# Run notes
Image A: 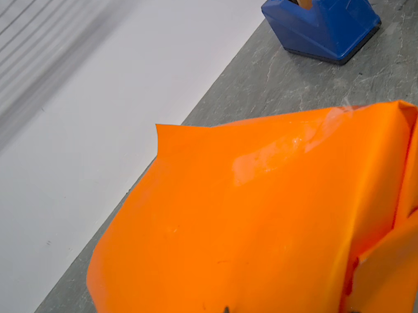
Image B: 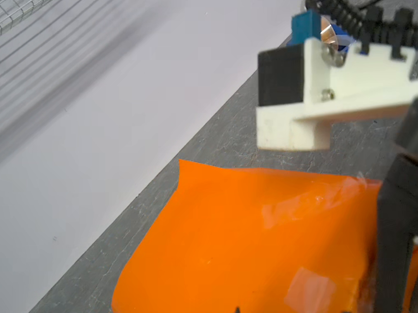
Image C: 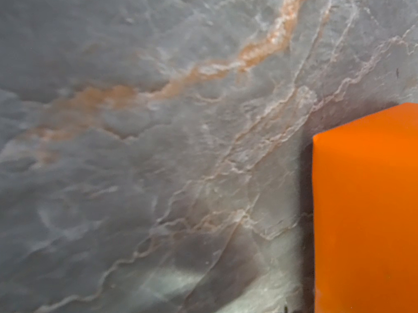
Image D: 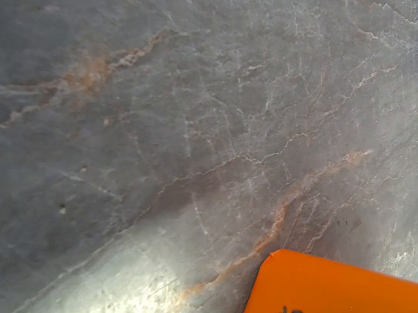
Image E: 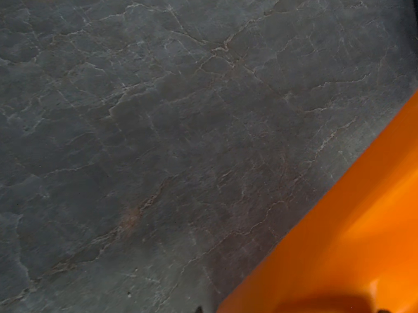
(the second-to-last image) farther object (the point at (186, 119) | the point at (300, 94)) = point at (300, 94)
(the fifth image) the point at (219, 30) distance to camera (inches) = 10.2
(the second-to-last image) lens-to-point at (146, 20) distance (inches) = 4.9
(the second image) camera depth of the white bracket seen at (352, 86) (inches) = 4.4
